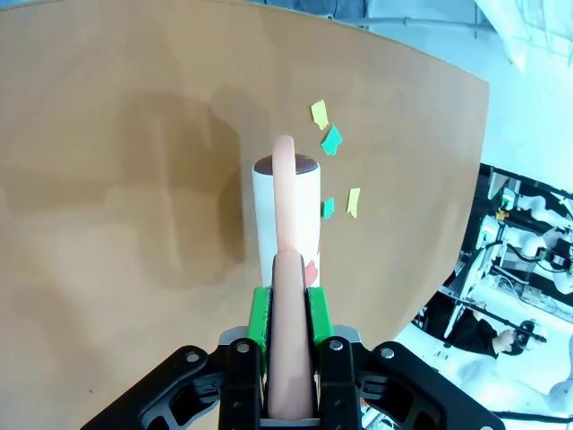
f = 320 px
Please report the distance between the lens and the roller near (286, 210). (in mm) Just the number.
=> 162
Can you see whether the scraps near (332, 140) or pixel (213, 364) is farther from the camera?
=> scraps near (332, 140)
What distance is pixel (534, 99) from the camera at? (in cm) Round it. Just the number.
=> 102
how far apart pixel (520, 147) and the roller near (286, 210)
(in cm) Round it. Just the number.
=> 146
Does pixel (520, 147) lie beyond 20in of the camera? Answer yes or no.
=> Yes.
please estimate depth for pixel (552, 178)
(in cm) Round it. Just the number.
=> 106
